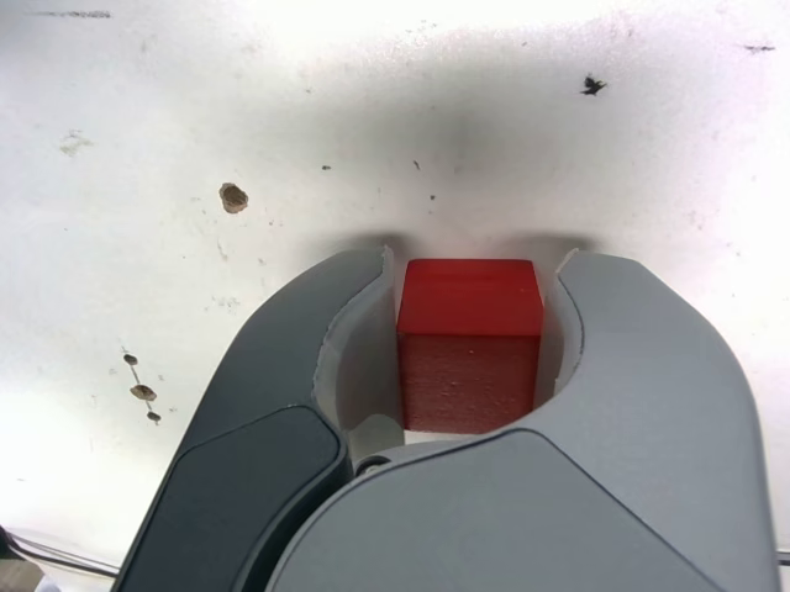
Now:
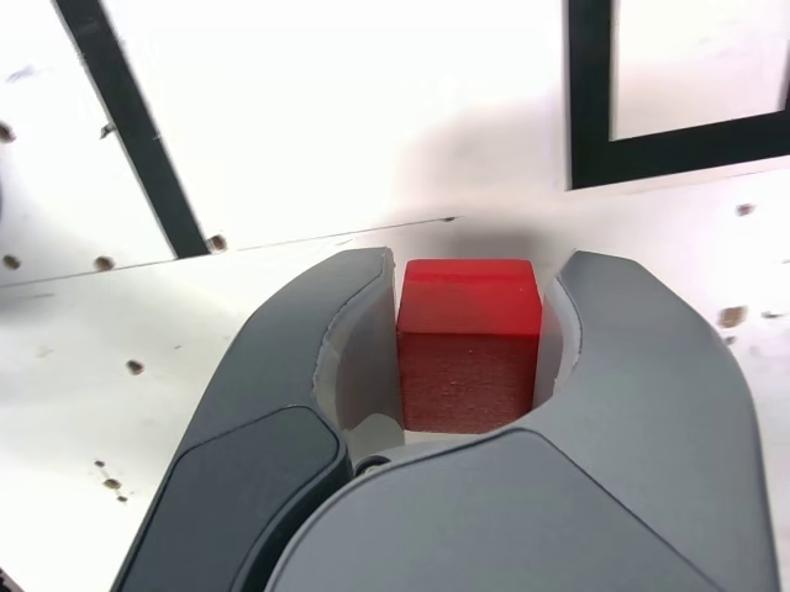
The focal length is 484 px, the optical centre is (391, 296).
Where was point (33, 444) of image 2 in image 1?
[29, 313]
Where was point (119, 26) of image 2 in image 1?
out of view
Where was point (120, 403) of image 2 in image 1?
[188, 263]
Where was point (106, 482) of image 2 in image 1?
[135, 390]
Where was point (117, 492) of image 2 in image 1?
[149, 407]
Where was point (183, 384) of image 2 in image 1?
[312, 242]
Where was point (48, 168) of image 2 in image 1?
out of view
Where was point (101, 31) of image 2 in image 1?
out of view
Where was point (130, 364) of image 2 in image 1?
[226, 190]
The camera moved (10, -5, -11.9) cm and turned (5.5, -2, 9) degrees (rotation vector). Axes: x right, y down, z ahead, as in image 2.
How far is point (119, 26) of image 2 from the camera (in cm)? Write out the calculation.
In image 1: out of view, so can't triangulate
Depth by eye ≈ 18.9 cm
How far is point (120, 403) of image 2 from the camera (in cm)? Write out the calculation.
In image 1: (188, 263)
Lens distortion: small
Corrected for the turn = (188, 263) rotated by (-5.5, 2, -9) degrees = (208, 340)
Disparity in x = 208 − 120 = 88 px
Pixels from centre = 208 − 391 = -183 px
Depth = (focal length × move right − pixels from centre × move ahead) ÷ disparity = (484 × 10 − (-183) × (-11.9)) ÷ 88 = (4840 − 2177.7) ÷ 88 = 2662.3 ÷ 88 = 30.3 cm
